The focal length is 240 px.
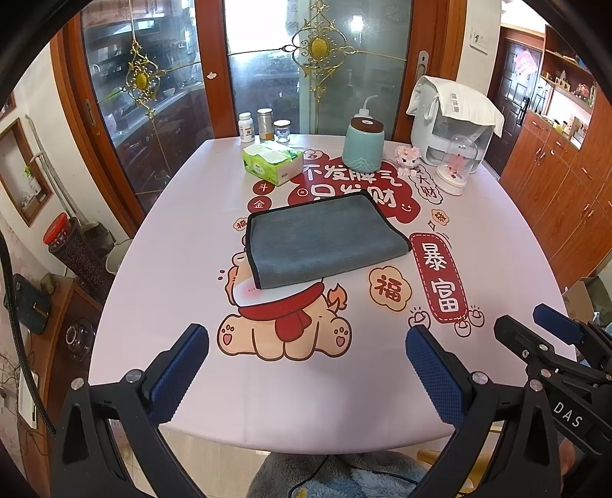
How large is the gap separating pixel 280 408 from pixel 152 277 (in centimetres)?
34.6

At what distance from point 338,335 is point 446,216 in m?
0.420

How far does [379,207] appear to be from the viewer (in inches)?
20.57

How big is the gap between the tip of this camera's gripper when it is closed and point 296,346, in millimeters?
227

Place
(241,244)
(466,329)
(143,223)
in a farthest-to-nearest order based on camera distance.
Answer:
1. (143,223)
2. (241,244)
3. (466,329)

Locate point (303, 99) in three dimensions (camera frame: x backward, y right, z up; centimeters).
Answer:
(-69.3, -0.3, 56.6)

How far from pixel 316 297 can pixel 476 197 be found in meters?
0.608

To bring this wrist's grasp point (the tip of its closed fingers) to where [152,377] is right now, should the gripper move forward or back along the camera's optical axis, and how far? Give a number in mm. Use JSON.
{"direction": "back", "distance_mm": 66}

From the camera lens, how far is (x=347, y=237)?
17.76 inches

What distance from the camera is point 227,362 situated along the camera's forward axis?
318 millimetres

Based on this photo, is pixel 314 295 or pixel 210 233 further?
pixel 210 233

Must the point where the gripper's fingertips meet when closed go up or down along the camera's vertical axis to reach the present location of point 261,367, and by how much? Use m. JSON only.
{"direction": "down", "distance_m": 0.123}

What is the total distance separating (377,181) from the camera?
589 mm

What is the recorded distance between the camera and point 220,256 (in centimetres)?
43.7

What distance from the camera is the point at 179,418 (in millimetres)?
257

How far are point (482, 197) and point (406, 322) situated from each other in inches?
21.78

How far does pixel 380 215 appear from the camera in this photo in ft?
1.617

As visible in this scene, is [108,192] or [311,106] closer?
[311,106]

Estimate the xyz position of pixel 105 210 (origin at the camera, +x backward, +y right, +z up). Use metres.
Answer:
(-1.023, -1.204, 0.298)

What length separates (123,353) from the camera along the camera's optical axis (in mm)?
307

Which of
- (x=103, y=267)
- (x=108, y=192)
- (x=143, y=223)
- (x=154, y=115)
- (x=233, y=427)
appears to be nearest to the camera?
(x=233, y=427)

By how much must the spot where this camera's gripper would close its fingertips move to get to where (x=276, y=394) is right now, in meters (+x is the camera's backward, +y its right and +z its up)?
(-0.162, -0.039, -0.155)

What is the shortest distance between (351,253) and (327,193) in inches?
8.02

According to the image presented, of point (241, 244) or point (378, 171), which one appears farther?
point (378, 171)

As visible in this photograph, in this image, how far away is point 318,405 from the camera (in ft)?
0.928

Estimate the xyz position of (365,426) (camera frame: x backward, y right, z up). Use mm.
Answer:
(-261, 86, -233)

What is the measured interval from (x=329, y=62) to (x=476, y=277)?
29.96 inches
